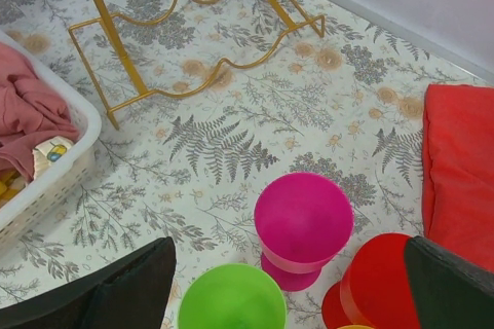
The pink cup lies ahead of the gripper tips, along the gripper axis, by 16 centimetres.
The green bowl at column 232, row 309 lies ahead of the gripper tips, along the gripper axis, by 6 centimetres.
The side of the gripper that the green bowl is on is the left.
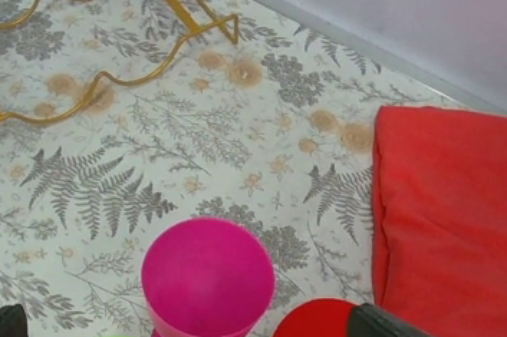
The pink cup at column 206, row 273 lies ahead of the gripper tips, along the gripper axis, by 17 centimetres.
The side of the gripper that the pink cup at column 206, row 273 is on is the right.
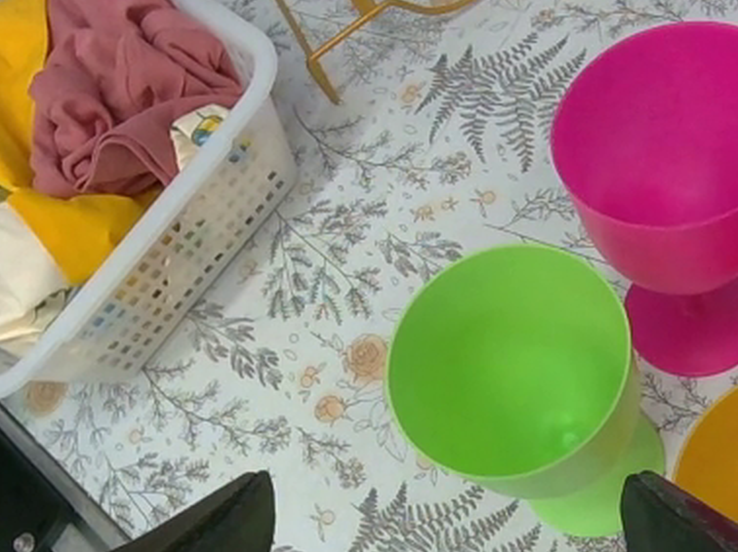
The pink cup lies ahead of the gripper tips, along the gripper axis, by 20 centimetres.
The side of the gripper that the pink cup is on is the right.
